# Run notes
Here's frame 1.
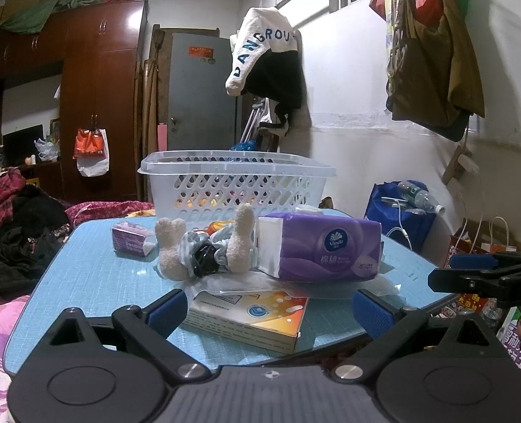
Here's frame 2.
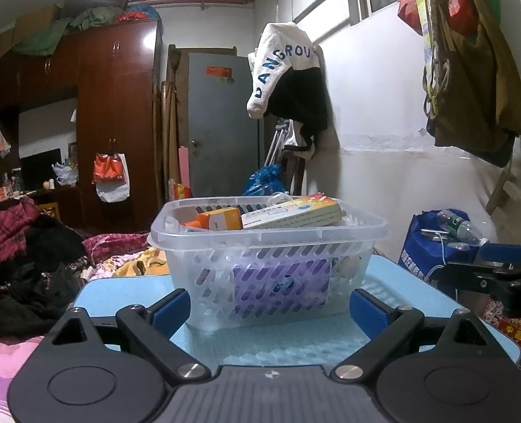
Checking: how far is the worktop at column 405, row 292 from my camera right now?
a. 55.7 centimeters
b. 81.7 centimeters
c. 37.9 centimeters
c.
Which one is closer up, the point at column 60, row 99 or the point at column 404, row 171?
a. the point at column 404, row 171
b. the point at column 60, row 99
a.
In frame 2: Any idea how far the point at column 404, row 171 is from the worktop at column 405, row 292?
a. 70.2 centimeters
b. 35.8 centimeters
a.
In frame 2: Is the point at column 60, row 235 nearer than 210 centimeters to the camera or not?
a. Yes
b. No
a.
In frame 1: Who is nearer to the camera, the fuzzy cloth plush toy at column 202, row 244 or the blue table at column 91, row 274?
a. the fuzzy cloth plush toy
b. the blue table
a.
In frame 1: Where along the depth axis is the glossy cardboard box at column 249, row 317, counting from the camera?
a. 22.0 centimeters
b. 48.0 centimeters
a.
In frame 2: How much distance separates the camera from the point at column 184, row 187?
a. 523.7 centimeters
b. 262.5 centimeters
b.
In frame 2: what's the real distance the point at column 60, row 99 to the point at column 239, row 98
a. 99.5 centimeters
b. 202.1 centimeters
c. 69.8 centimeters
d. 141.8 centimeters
b.
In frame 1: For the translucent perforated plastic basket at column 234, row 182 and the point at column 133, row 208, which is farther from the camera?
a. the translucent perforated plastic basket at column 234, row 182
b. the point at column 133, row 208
b.
